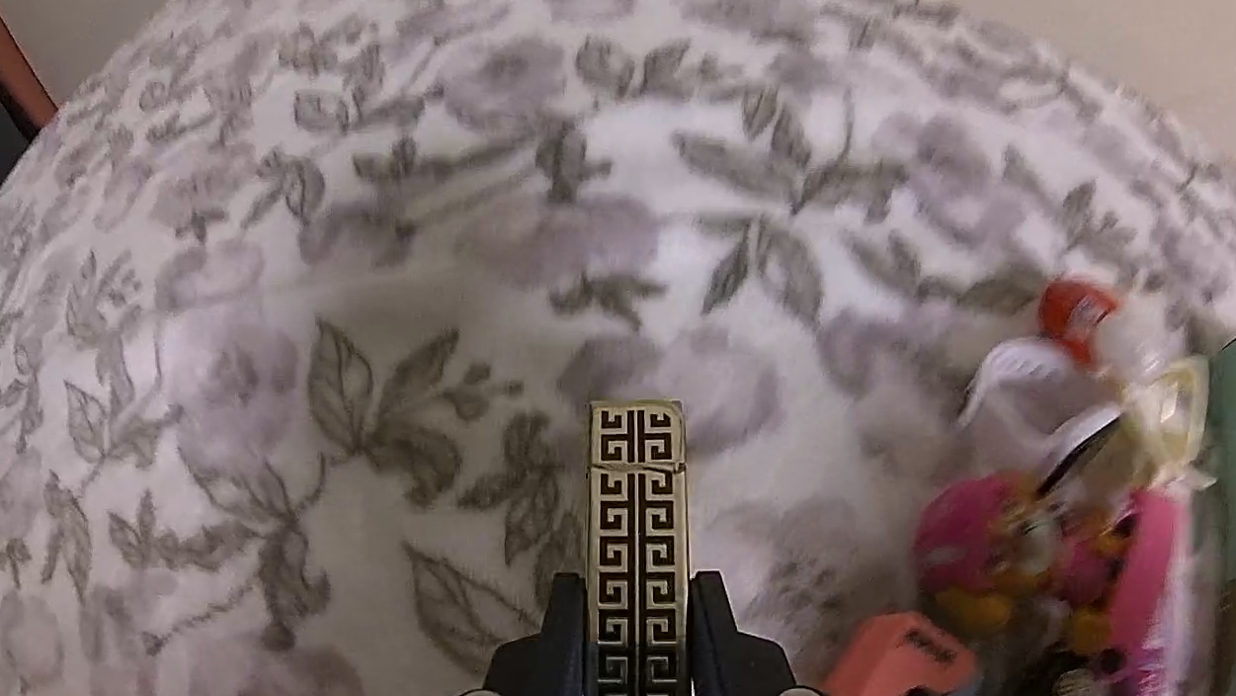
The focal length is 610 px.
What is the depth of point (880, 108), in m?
0.23
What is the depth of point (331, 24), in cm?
28.7
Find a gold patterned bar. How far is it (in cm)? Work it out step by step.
Position in the image: (634, 681)
Edges: (588, 594), (687, 594)
Apparent size = 687 - 588 = 99 px
Real size ≈ 1.9 cm
Distance = focal length × real size / apparent size = 610 × 1.9 / 99 = 11.7 cm
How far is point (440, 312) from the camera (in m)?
0.20
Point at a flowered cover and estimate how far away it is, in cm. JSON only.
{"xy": [228, 458], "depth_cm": 18.3}
